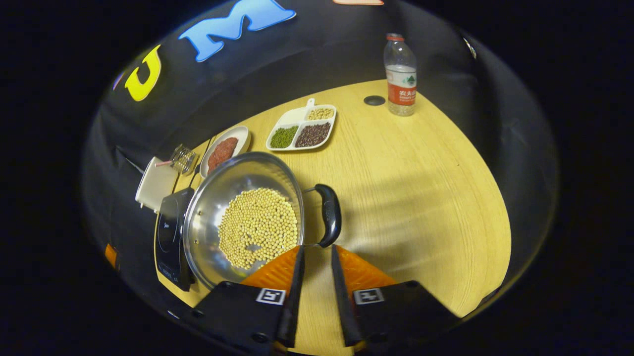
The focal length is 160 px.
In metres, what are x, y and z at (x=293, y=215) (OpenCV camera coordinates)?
(-0.038, 0.060, 0.243)

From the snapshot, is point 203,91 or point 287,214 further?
point 203,91

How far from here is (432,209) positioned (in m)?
0.180

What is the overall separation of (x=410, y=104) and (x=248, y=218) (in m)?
0.411

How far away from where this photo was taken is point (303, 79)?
0.412m

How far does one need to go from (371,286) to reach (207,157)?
56.8cm

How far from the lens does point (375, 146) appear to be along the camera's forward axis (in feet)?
0.878

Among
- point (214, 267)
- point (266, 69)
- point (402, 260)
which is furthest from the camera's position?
point (266, 69)

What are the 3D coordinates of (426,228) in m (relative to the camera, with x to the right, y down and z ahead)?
(0.147, 0.072, 0.170)

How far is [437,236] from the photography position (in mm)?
158

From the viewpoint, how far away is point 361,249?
18.9 centimetres

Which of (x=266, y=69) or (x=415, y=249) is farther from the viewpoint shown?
(x=266, y=69)

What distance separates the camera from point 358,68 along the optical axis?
0.378m

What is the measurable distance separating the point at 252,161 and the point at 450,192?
332mm

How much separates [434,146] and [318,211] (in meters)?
0.244

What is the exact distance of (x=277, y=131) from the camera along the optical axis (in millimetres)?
371

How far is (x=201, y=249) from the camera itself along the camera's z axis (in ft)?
0.736
